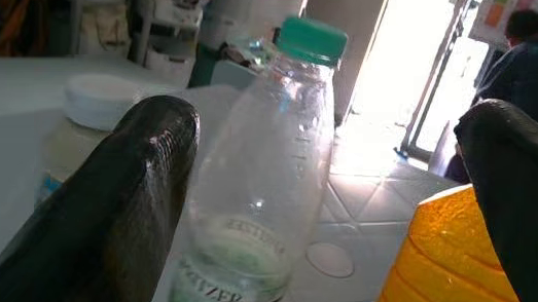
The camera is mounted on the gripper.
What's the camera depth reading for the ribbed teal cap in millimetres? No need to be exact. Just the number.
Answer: 179
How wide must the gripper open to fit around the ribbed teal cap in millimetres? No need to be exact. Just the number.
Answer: 17
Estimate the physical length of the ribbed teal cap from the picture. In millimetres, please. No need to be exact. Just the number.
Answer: 29
